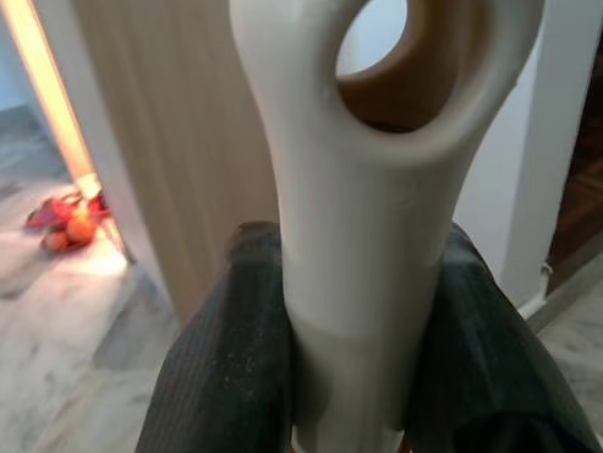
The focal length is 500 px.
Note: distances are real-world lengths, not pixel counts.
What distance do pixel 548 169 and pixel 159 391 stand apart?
0.890 m

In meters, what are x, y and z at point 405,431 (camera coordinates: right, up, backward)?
(0.018, -0.034, -0.084)

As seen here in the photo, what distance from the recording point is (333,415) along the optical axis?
74 mm

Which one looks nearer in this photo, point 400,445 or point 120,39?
point 400,445

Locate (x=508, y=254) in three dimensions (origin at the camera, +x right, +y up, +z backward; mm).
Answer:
(364, -48, -873)

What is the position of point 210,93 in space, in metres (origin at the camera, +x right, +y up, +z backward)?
(-0.163, 0.240, -0.896)

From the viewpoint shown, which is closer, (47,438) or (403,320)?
(403,320)

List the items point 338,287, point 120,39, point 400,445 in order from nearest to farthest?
point 338,287
point 400,445
point 120,39

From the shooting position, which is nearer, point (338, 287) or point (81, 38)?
point (338, 287)

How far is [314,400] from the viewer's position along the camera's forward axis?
0.237 ft

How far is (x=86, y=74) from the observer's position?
932 millimetres

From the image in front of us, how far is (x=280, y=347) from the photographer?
63 millimetres

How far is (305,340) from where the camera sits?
0.220 feet

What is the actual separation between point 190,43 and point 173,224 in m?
0.337

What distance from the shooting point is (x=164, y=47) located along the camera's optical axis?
0.829 meters

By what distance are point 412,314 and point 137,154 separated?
0.875 m

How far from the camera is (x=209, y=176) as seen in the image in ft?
3.165

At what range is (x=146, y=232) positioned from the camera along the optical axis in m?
0.956

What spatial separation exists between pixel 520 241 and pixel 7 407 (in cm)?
107.2

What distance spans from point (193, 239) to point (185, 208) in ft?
0.241

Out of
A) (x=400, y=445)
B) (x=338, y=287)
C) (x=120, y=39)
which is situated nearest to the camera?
(x=338, y=287)

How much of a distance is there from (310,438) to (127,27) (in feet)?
2.786

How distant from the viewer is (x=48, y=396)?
106.3 cm
